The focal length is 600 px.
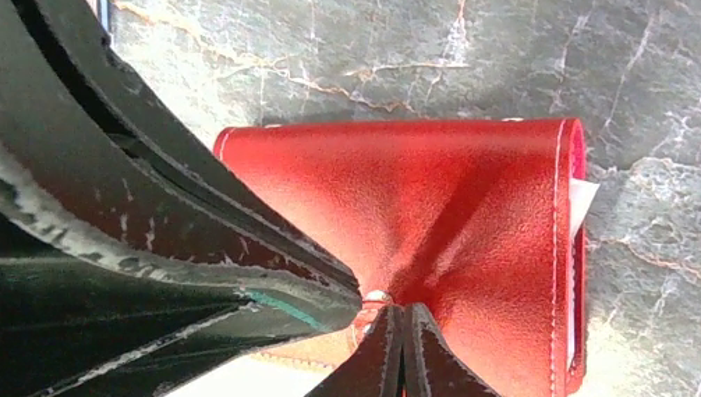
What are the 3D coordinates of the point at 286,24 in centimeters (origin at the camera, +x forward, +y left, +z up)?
(18.1, 1.8, 5.0)

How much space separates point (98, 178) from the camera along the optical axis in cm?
7.2

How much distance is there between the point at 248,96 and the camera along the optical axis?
0.194 meters

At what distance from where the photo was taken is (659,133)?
0.137 meters

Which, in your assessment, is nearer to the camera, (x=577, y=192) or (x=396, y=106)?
(x=577, y=192)

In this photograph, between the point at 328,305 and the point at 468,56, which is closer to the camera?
the point at 328,305

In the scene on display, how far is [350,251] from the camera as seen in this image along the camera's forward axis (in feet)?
0.549

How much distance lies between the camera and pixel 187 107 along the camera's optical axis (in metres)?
0.208

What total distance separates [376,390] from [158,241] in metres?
0.038

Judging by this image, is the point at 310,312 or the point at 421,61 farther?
the point at 421,61

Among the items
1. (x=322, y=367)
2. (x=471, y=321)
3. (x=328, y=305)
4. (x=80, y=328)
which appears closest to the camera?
(x=80, y=328)

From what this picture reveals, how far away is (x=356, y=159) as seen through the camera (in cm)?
16.4

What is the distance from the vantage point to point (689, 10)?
129 millimetres

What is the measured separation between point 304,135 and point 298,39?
0.029 m

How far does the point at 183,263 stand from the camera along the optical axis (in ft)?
0.281

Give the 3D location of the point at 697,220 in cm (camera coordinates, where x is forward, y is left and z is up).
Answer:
(13.7, -8.3, -0.5)

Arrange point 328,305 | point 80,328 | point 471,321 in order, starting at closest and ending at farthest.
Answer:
point 80,328, point 328,305, point 471,321

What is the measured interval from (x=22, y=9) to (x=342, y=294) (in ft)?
0.269

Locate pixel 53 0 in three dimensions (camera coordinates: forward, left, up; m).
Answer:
(0.076, 0.035, 0.023)

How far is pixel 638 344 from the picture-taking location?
150 millimetres

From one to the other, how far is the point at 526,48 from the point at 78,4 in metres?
0.102

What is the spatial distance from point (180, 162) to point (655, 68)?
0.106 meters

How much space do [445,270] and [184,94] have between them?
108 mm
